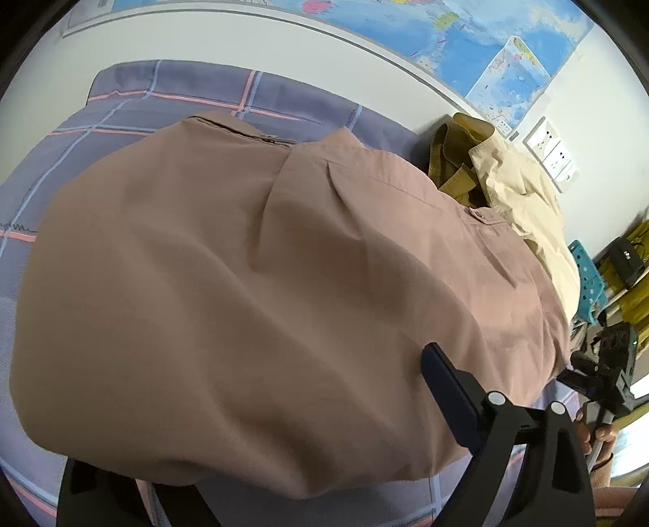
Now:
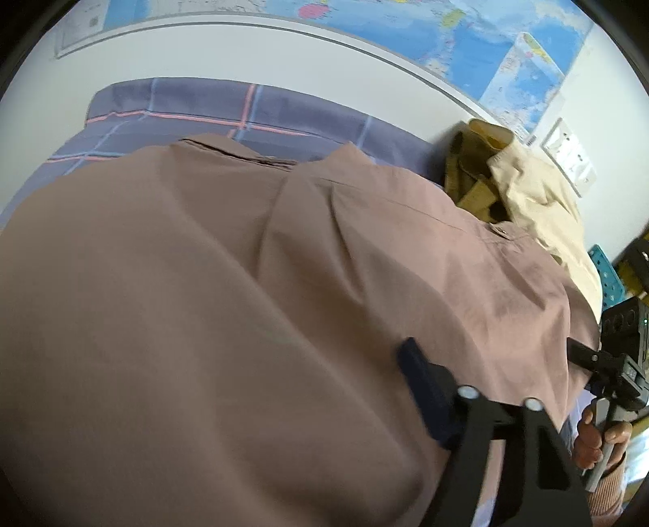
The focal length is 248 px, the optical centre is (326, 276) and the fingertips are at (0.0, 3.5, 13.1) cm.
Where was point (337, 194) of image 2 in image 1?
[333, 171]
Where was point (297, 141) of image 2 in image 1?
[293, 125]
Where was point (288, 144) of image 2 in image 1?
[284, 126]
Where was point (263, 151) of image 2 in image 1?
[266, 131]
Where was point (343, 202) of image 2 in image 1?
[339, 178]
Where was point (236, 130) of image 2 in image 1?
[236, 112]
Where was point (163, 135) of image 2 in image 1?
[168, 113]
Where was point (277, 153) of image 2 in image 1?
[277, 133]
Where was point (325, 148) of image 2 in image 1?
[318, 132]
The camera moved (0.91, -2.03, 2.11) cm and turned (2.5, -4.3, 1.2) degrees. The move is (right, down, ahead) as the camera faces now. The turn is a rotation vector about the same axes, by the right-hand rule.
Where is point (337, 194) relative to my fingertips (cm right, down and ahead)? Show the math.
In image 1: (333, 171)
Lens distortion: too large to triangulate
Depth by eye ≈ 14.2 cm
Right of the camera ≈ 0.7 cm
Down from the camera ≈ -4.9 cm
From the fingertips = (right, down, depth) - fingertips = (0.7, -4.9, 14.2) - (0.0, 3.5, 13.1) = (0.7, -8.4, 1.1) cm
Is that point where the fingertips would close? no
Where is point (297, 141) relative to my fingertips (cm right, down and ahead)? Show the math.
In image 1: (293, 125)
Lens distortion: too large to triangulate
Depth by eye ≈ 26.9 cm
Right of the camera ≈ -3.5 cm
Down from the camera ≈ -16.5 cm
From the fingertips = (right, down, depth) - fingertips = (-3.5, -16.5, 26.9) - (0.0, 3.5, 13.1) = (-3.5, -20.0, 13.8) cm
Is that point where the fingertips would close? no
